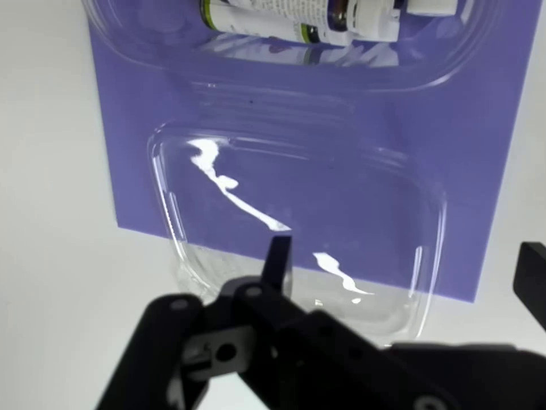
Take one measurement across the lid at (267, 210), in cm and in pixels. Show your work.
Physical size ≈ 20.1 cm
Edge pixels: (155, 184), (441, 252)
Size in the image = √((441 - 155)² + (252 - 184)²) = 294 px
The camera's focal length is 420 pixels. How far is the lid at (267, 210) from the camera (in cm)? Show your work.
Depth = focal length × physical size / size in the image = 420 × 20.1 / 294 = 28.7 cm
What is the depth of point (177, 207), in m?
0.30
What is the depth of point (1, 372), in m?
0.47
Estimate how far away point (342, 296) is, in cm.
27.9
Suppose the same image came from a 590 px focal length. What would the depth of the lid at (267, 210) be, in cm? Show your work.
Depth = focal length × physical size / size in the image = 590 × 20.1 / 294 = 40.3 cm
